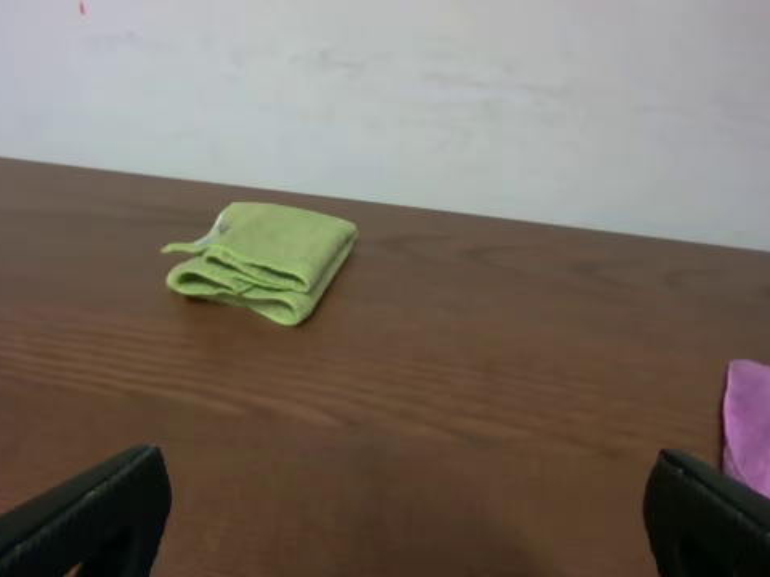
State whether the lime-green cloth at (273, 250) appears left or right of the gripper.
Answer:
left
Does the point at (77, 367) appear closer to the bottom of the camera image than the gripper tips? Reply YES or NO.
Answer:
NO
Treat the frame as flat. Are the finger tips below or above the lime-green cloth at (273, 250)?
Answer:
below
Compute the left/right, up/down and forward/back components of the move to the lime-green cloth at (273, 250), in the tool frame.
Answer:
0.106 metres left; 0.085 metres down; 0.321 metres forward
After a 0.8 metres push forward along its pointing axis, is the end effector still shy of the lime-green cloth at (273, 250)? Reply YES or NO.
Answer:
NO
